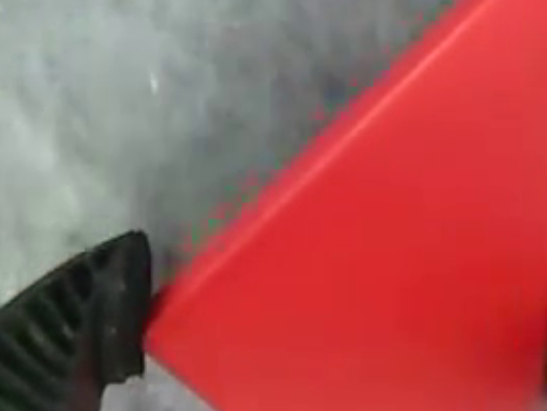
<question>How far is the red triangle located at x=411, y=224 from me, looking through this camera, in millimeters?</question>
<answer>It's roughly 116 mm from the lens.</answer>
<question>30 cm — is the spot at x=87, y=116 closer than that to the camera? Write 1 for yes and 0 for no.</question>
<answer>1</answer>
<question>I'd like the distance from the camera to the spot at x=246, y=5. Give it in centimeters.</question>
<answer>About 12.1 cm from the camera.</answer>
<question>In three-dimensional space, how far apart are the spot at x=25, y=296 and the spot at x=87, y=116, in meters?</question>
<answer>Roughly 0.028 m.</answer>
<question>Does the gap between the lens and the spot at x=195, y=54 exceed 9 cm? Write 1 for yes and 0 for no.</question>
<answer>1</answer>
